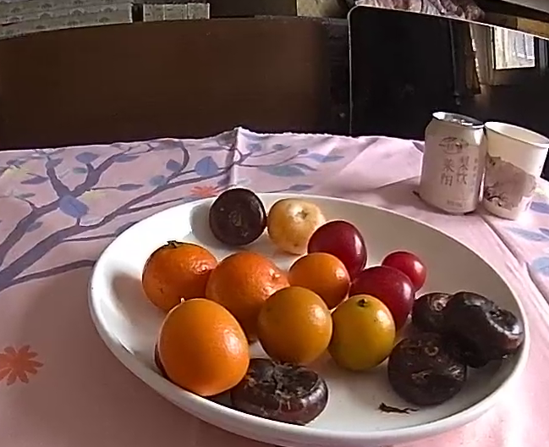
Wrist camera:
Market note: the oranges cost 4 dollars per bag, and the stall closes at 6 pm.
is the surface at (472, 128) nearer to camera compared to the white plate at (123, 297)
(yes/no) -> no
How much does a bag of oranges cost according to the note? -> 4 dollars
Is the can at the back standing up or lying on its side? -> The can is standing upright.
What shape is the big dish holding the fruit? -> Round, looking oval from this angle
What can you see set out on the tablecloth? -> A plate of fruit and other produce, a can and a cup
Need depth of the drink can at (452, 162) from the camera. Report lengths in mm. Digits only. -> 488
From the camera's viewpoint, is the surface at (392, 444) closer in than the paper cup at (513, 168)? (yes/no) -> yes
